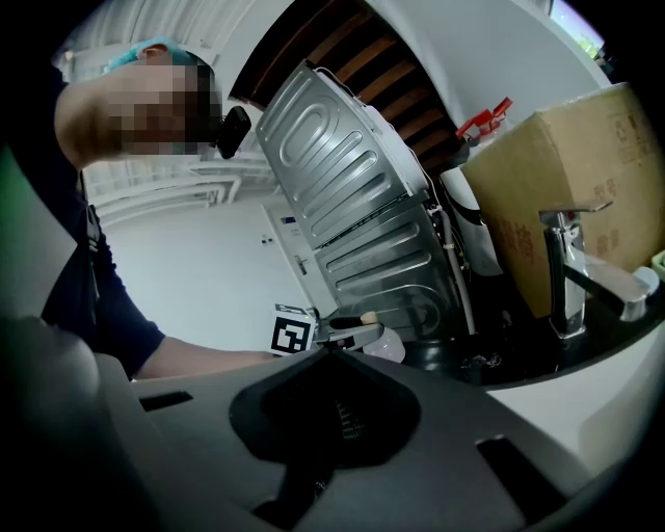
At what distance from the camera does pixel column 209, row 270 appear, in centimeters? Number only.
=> 151.5
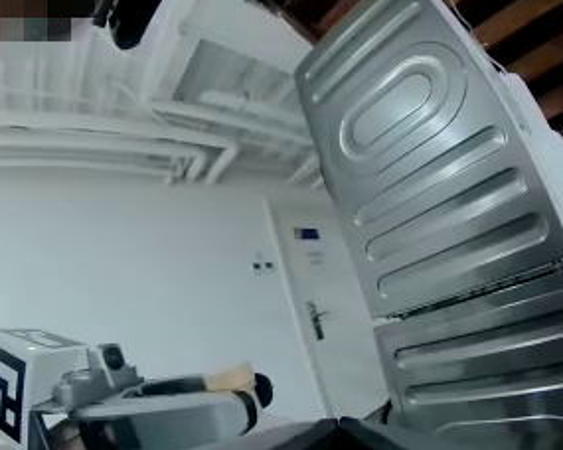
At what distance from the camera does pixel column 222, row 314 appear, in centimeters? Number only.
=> 197.6
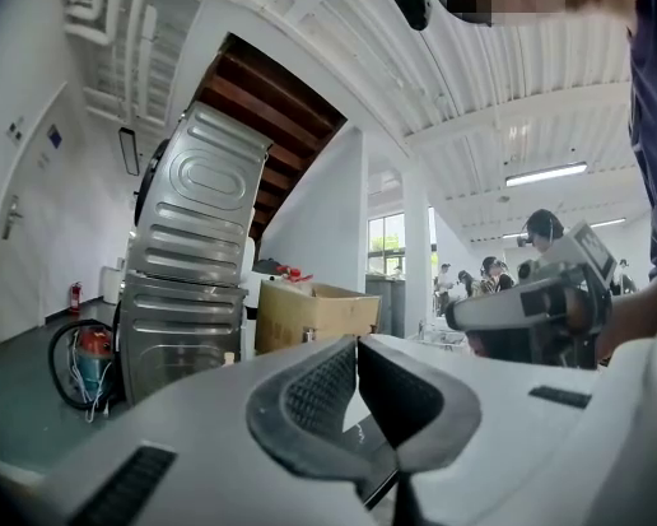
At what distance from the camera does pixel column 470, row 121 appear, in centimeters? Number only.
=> 127.2
